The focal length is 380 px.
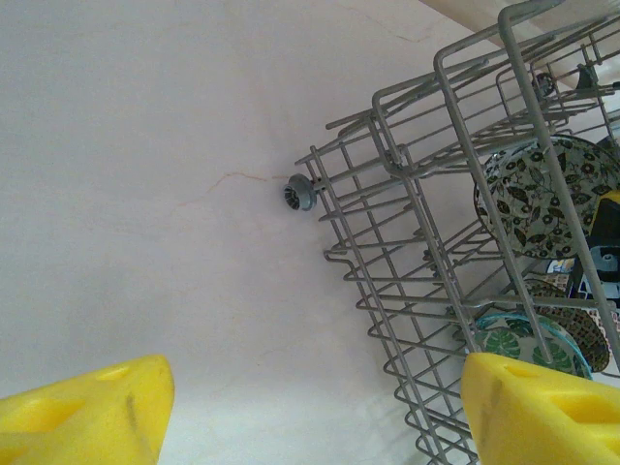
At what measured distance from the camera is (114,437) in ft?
0.228

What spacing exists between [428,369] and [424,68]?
1.208 ft

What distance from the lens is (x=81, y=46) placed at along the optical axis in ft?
0.988

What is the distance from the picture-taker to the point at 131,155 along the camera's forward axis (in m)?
0.309

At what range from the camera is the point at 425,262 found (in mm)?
441

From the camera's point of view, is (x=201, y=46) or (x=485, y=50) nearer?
(x=201, y=46)

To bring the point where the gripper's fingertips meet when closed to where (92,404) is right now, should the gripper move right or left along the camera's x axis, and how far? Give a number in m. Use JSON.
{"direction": "left", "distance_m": 0.041}

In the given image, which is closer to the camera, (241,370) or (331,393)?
(241,370)

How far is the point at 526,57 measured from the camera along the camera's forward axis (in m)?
0.561

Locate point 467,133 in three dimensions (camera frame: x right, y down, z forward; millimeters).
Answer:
(81, -51, 196)

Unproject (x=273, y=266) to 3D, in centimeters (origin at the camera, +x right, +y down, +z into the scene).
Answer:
(-3.5, 3.3, 35.8)

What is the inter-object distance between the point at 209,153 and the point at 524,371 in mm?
311

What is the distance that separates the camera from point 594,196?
326mm

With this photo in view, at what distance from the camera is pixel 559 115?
56.0 centimetres

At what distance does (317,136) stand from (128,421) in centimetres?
35.3

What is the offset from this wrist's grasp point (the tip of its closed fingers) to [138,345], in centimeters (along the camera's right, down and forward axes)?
(-13.7, 5.4, 20.3)

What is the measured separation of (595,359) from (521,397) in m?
0.405

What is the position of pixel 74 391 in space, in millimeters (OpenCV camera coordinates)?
(-45, 31, 72)

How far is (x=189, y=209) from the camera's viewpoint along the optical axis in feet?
1.072

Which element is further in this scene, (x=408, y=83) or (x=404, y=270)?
(x=404, y=270)

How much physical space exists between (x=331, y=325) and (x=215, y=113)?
231 mm

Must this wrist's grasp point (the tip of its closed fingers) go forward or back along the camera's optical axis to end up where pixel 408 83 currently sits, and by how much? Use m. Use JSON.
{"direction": "forward", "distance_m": 0.150}

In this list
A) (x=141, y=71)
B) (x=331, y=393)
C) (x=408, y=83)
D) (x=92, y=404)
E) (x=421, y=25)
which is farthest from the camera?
(x=421, y=25)

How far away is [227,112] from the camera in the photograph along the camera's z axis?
35.3 centimetres

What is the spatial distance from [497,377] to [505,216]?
0.348 metres

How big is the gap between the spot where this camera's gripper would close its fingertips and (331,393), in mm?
305

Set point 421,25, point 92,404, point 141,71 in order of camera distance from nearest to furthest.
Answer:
point 92,404, point 141,71, point 421,25
